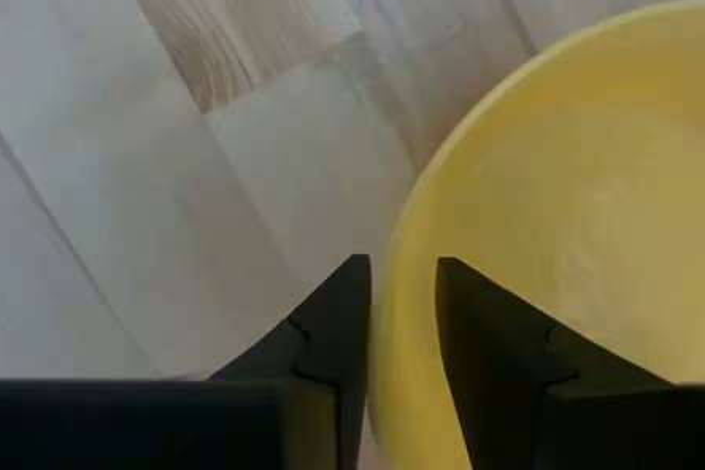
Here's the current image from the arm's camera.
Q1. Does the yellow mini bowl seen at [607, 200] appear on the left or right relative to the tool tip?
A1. right

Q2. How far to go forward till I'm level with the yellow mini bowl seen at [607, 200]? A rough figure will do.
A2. approximately 3 cm

